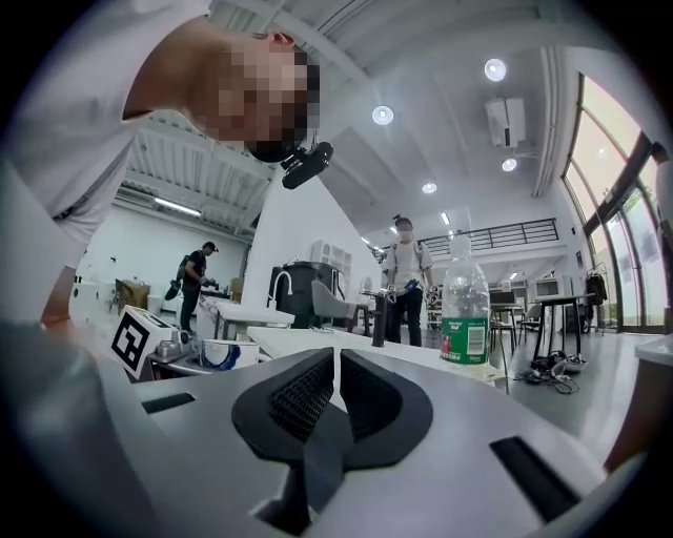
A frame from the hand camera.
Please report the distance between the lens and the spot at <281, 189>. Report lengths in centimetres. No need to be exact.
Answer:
187cm.
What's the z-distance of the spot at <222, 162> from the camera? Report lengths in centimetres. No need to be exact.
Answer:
195cm.
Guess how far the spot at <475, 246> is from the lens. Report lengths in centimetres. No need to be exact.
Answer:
448cm.
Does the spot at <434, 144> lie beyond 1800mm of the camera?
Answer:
Yes.
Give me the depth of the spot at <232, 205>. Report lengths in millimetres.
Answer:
3118mm.
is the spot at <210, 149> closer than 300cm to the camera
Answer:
Yes.
